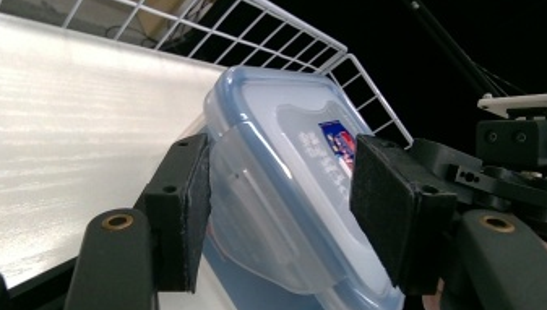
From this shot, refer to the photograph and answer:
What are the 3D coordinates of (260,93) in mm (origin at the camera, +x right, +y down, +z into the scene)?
(-8, -35, 200)

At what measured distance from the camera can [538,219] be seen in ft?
0.588

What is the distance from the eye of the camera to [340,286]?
0.165 metres

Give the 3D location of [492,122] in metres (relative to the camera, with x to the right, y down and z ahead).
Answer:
(0.156, -0.023, 0.264)

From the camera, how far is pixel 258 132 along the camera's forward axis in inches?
6.92

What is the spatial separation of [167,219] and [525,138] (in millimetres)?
254

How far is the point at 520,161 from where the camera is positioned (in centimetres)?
24.2

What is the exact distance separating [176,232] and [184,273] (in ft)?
0.035

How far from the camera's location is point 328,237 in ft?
0.546

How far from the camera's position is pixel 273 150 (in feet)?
0.575

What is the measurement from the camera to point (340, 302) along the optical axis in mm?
167

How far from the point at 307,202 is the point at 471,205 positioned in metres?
0.083

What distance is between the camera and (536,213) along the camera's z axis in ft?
0.582

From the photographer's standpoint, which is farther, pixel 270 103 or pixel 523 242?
pixel 270 103

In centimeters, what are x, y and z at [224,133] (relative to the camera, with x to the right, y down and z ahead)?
(-2.5, -1.1, 17.9)

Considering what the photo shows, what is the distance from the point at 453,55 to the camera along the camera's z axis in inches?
44.86

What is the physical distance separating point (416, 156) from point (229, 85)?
3.99 inches

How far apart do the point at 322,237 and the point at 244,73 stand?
0.098 m

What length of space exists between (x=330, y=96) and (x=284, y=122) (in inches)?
3.82
